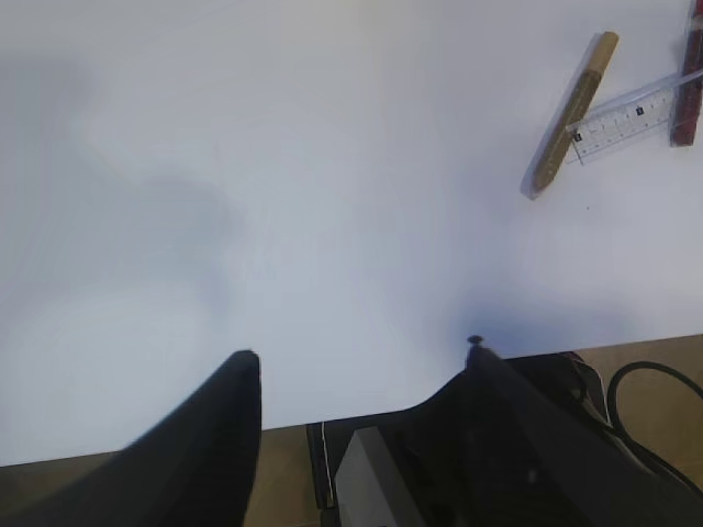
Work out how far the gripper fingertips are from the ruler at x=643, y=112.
36 centimeters
